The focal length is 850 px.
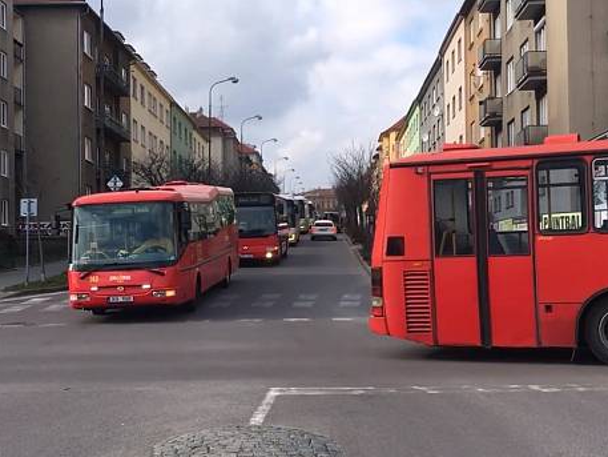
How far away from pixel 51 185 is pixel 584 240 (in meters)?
6.90

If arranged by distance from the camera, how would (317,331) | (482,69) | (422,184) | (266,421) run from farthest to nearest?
(482,69) → (317,331) → (422,184) → (266,421)

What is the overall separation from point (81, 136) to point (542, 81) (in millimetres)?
20223

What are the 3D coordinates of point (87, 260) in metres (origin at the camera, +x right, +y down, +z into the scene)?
(-4.24, 0.62, 16.33)

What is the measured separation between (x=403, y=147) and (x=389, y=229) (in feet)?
29.9

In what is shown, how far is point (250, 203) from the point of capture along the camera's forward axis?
3634cm

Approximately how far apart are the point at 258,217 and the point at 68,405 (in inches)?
1103

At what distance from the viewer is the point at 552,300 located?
11.3 m

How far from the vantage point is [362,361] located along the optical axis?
11636 mm

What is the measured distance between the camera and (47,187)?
10.3 meters

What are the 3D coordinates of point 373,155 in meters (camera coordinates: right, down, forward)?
(2.95, -3.14, 36.66)

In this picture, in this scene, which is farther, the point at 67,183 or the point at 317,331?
the point at 317,331

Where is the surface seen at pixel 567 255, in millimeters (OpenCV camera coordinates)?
(3443, 350, 11328)

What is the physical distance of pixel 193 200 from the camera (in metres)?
18.9

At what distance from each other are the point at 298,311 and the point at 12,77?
11.5 metres

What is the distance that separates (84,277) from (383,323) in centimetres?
705

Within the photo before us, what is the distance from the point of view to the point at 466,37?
112 feet

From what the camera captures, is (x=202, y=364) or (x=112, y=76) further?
(x=202, y=364)

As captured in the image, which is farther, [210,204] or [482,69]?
[482,69]

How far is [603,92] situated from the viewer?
10693 mm

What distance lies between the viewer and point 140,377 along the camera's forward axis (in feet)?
33.9

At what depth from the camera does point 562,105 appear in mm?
11826

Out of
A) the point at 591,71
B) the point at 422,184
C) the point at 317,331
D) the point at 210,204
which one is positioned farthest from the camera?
the point at 210,204
